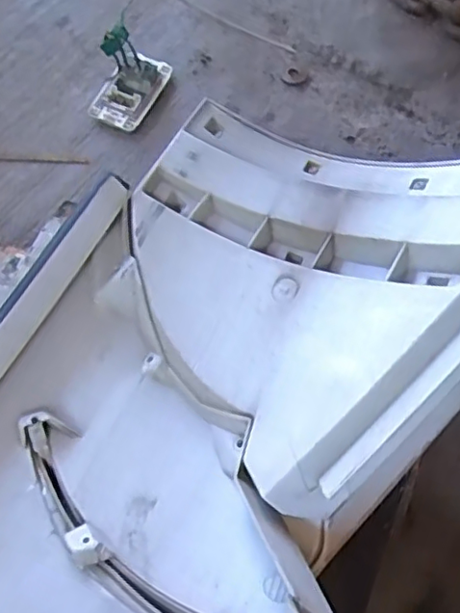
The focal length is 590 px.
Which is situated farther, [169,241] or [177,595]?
[169,241]

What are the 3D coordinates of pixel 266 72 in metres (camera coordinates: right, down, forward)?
(0.045, -0.290, 0.728)

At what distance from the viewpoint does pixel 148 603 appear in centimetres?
37.4

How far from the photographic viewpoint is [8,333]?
1.417 feet

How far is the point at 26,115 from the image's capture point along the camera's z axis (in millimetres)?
699

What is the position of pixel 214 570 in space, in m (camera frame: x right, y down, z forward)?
(-0.010, 0.168, 0.382)

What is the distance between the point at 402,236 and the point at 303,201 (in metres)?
0.094

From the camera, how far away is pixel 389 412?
1.254 feet

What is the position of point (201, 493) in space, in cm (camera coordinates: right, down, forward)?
(-2.0, 13.0, 41.7)

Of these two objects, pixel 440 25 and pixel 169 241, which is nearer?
pixel 169 241

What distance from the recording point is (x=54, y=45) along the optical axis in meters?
0.735

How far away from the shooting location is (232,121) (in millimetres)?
553

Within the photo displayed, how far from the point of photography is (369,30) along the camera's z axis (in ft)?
2.369

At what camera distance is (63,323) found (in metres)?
0.461

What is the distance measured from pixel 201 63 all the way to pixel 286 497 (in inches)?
22.02

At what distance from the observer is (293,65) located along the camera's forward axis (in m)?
0.736

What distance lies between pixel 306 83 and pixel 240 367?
1.437 feet

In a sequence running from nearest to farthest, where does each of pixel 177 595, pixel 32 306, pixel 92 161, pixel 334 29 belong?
1. pixel 177 595
2. pixel 32 306
3. pixel 92 161
4. pixel 334 29

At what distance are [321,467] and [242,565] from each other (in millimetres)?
81

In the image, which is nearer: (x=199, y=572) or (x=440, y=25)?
(x=199, y=572)

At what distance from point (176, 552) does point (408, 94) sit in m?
0.587

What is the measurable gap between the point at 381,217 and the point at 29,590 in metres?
0.355

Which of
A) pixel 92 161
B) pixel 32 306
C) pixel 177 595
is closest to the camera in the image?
pixel 177 595
